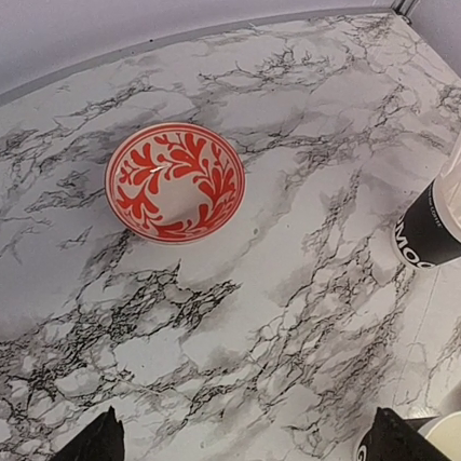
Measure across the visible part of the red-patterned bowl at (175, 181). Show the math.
Physical size: about 11.6 cm
Opposite edges: (105, 183), (245, 183)
Size in the image = 245 - 105 = 140 px
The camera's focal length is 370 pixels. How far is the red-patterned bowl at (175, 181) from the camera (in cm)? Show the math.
Distance = focal length * physical size / size in the image = 370 * 11.6 / 140 = 30.7 cm
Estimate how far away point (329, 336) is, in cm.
32.4
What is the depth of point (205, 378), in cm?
29.1
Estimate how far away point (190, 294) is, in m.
0.316
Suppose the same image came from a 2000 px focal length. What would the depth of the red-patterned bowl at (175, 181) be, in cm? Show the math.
Distance = focal length * physical size / size in the image = 2000 * 11.6 / 140 = 165.7 cm
